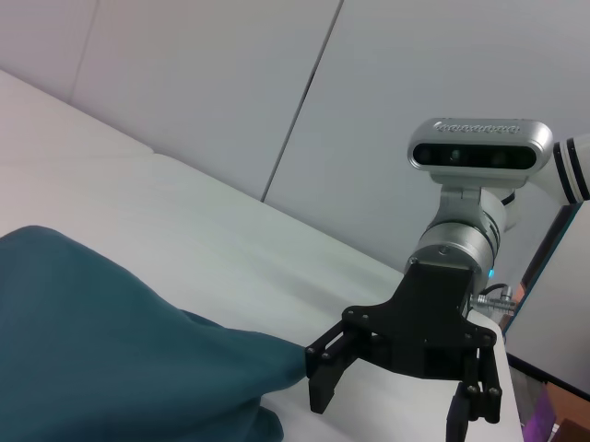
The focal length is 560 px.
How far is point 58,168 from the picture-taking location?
0.661 meters

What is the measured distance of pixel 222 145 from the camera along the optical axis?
2.974ft

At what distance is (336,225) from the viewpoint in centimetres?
87.8

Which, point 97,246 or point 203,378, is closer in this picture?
point 203,378

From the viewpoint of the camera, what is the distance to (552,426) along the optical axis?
1731mm

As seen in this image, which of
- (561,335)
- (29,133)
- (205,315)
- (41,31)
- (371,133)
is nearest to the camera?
(205,315)

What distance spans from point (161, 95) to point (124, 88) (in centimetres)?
6.7

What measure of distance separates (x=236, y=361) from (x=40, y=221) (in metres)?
0.282

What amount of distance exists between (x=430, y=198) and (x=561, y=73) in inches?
9.38

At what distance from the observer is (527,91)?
0.772m

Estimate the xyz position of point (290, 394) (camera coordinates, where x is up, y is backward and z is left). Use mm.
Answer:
(-126, -418, -1)

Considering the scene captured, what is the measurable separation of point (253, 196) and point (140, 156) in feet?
0.607

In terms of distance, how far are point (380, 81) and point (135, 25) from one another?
0.405m

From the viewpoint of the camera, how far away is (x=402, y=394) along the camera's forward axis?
491 mm

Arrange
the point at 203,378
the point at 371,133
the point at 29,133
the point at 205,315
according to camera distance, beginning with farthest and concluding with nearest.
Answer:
1. the point at 371,133
2. the point at 29,133
3. the point at 205,315
4. the point at 203,378

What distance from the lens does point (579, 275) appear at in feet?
7.964

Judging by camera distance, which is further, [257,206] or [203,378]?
[257,206]

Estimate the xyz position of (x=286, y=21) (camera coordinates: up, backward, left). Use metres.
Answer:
(0.303, -0.843, 0.004)

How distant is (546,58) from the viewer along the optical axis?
2.490 feet

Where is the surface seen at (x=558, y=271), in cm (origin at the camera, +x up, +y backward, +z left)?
(-20.2, -245.2, -116.4)

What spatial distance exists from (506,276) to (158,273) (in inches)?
21.23

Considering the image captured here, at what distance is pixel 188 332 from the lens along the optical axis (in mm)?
330

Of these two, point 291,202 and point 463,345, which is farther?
point 291,202
